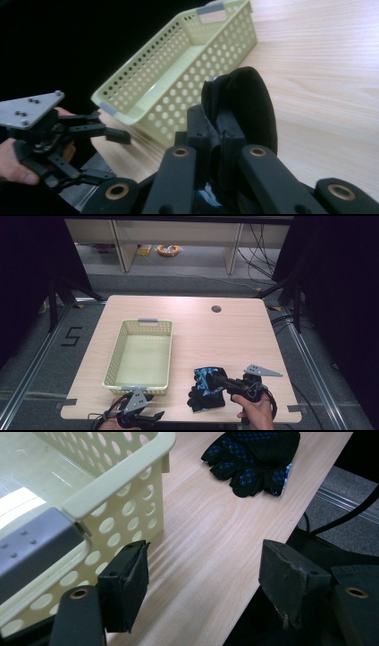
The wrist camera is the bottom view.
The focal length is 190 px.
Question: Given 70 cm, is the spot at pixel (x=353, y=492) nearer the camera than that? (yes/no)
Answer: No.

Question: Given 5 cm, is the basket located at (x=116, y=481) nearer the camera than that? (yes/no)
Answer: No.

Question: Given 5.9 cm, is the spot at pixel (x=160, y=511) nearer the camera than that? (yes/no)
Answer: No.

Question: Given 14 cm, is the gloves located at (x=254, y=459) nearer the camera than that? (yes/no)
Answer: No.

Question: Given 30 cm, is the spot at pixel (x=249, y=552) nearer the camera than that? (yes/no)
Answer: Yes.

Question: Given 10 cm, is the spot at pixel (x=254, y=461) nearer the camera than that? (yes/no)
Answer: No.

